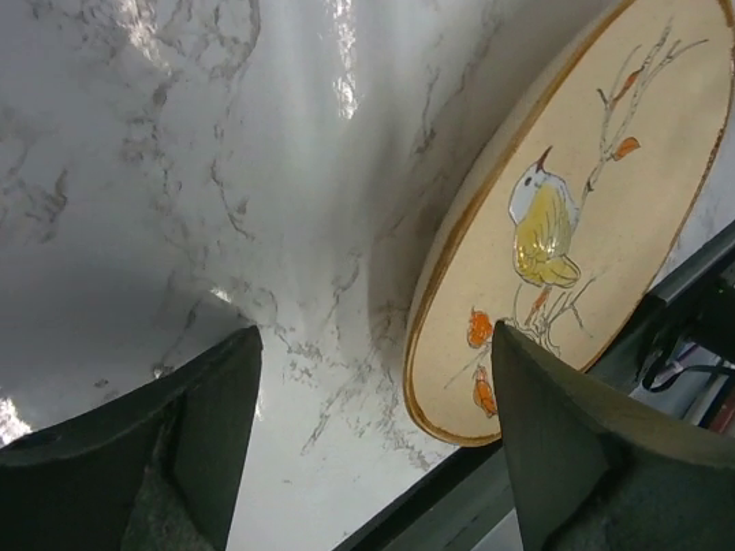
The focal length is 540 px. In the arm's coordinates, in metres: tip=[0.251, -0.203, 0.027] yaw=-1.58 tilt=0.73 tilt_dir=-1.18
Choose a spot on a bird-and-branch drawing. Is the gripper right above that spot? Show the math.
Bird-and-branch drawing: at (543, 207)
Where the gripper would land: (323, 296)
Gap right in the picture ≈ 0.096 m
Gap up in the picture ≈ 0.001 m
Picture right, in the arm's axes = (cos(yaw), sin(yaw)) = (cos(-1.58), sin(-1.58)) = (-0.009, -1.000)
Picture up, in the arm's axes = (-sin(yaw), cos(yaw)) = (1.000, -0.009)
Move = gap right * picture right + gap up * picture up = 0.096 * (-0.009, -1.000) + 0.001 * (1.000, -0.009) = (0.000, -0.096) m
New position = tip + move = (0.251, -0.203) + (0.000, -0.096) = (0.251, -0.299) m
Length of the move = sqrt(0.000^2 + (-0.096)^2) = 0.096 m
Lined up (within 0.02 m)? 0.096 >= 0.02, so no
